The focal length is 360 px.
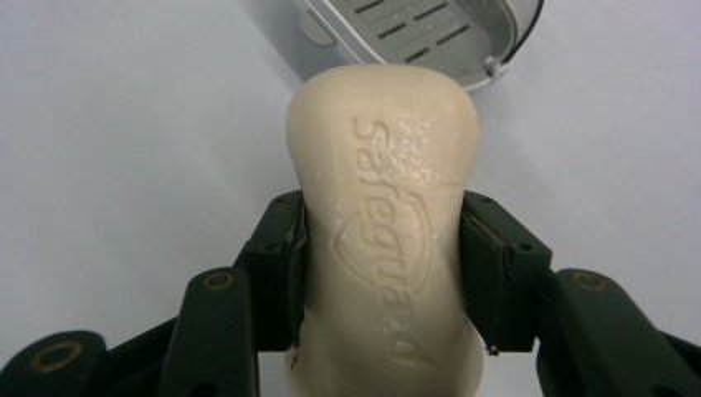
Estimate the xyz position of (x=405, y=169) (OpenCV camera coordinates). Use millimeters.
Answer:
(13, -6, 82)

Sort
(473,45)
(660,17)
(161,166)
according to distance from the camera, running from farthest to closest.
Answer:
(660,17), (161,166), (473,45)

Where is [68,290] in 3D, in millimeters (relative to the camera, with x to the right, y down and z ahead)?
(-136, 45, 172)

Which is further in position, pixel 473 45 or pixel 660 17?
pixel 660 17

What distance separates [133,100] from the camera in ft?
0.63

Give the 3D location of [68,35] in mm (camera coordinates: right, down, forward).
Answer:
(-154, -89, 195)

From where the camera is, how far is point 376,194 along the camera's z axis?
8.1cm

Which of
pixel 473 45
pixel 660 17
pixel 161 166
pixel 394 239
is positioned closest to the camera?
pixel 394 239

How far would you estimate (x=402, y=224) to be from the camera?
8.1 cm

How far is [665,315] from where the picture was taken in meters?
0.18

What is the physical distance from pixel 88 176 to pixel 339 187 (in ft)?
0.54

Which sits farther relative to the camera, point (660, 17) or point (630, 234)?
point (660, 17)

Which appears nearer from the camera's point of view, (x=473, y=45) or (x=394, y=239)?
(x=394, y=239)

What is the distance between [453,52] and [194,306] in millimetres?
153

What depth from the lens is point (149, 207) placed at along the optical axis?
18.1 cm

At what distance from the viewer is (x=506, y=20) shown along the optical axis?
0.16 meters

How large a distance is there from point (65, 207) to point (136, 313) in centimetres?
6.5

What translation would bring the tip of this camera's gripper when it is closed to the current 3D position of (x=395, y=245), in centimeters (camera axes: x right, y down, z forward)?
(0.1, 0.4, -3.2)

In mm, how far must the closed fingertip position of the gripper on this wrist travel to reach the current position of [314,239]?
32

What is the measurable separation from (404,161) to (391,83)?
0.02 meters

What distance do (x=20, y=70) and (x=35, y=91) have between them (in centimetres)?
1.5

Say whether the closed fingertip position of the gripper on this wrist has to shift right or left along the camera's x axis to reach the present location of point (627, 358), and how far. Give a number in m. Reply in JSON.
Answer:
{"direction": "right", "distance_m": 0.030}

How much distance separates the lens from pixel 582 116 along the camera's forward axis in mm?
200

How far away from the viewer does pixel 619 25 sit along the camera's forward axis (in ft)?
0.70

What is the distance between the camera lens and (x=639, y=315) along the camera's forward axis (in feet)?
0.19

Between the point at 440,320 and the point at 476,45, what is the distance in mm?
135

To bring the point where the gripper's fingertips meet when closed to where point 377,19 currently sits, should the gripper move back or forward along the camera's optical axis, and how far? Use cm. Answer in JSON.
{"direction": "forward", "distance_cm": 5.3}
